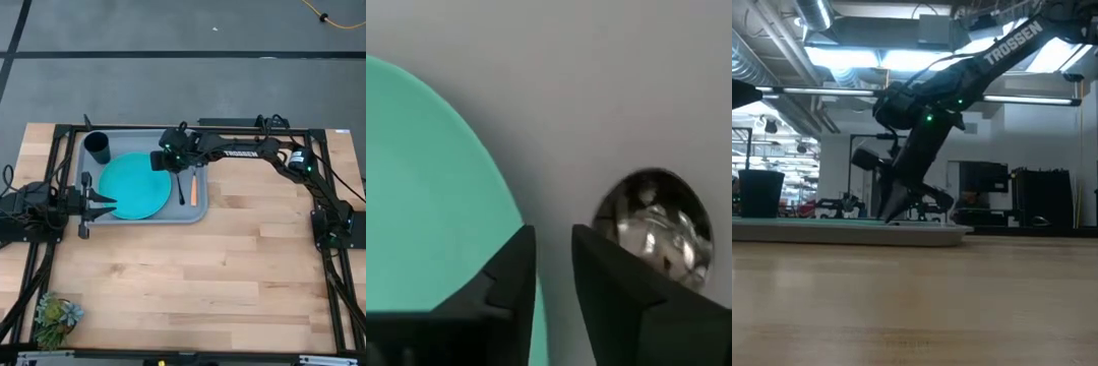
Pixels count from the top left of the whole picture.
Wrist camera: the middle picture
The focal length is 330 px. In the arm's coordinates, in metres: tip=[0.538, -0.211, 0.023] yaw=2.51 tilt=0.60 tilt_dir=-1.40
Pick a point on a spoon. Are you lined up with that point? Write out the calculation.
Spoon: pixel (656, 226)
Where the gripper would land if lowered vertically: (573, 234)
Error right in the picture ≈ 0.029 m
Error up in the picture ≈ 0.004 m
Picture right, in the arm's axes = (cos(yaw), sin(yaw)) = (cos(2.51), sin(2.51)) = (-0.807, 0.590)
Picture up, in the arm's axes = (-sin(yaw), cos(yaw)) = (-0.590, -0.807)
Move = error right · picture right + error up · picture up = 0.029 · (-0.807, 0.590) + 0.004 · (-0.590, -0.807) = (-0.026, 0.014) m
Goal = tip + move = (0.538, -0.211) + (-0.026, 0.014) = (0.512, -0.197) m
Distance to move = √((-0.026)² + 0.014²) = 0.030 m
Lined up (within 0.02 m)? 0.030 ≥ 0.02, so no
